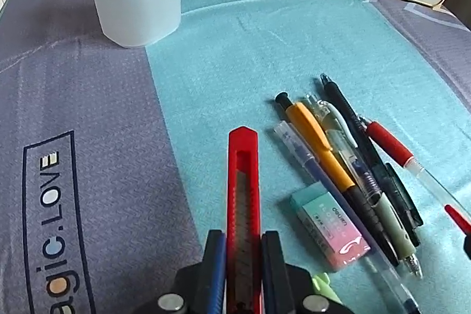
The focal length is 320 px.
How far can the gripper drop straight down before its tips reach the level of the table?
3.1 centimeters
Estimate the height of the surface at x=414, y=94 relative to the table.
0.0 centimeters
